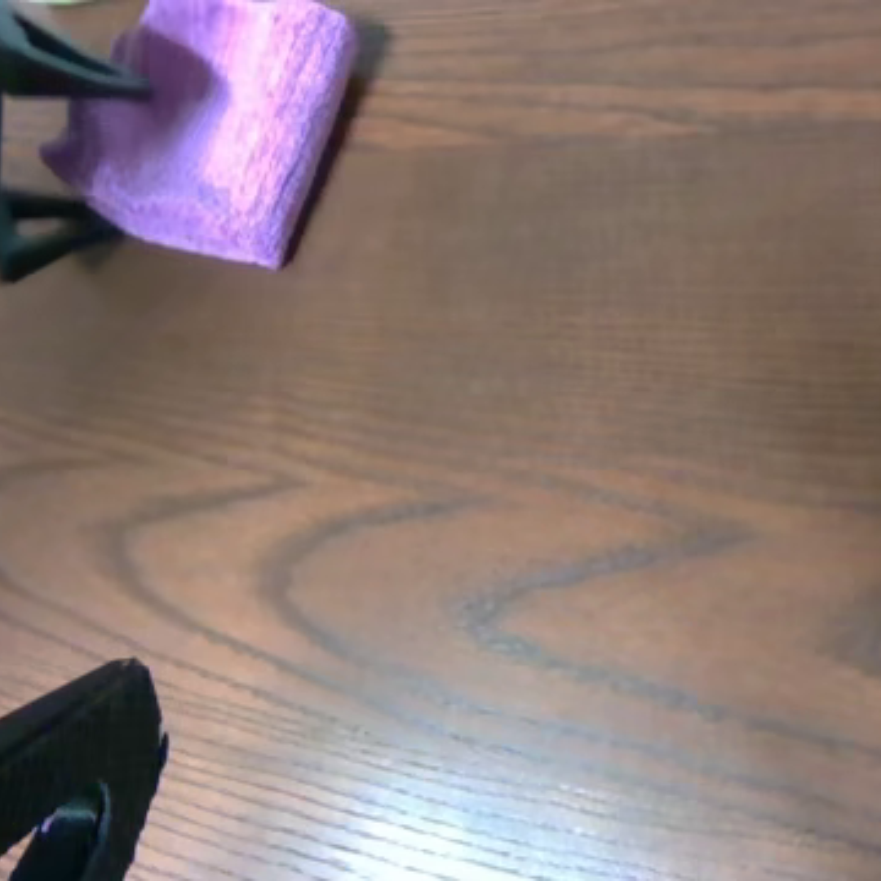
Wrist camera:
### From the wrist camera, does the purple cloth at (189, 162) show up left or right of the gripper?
left

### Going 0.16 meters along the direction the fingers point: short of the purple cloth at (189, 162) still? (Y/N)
Y

